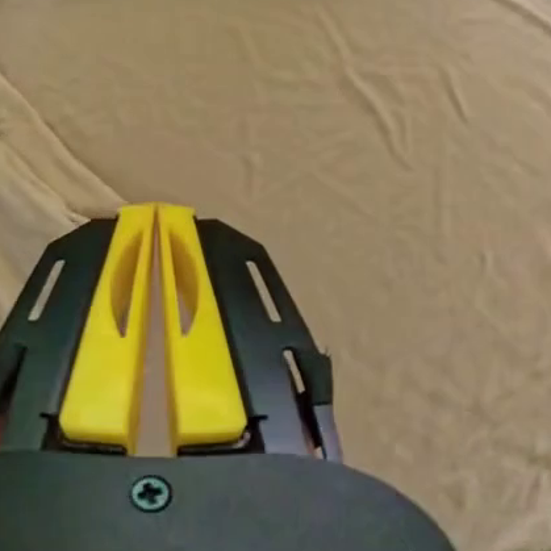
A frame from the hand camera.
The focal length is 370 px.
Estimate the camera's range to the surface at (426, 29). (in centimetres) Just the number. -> 26.1
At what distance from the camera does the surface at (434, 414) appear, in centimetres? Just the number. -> 26.0
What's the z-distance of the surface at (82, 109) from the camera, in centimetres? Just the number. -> 30.4
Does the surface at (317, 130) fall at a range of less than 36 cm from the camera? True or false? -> true
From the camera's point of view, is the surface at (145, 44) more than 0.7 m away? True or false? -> false
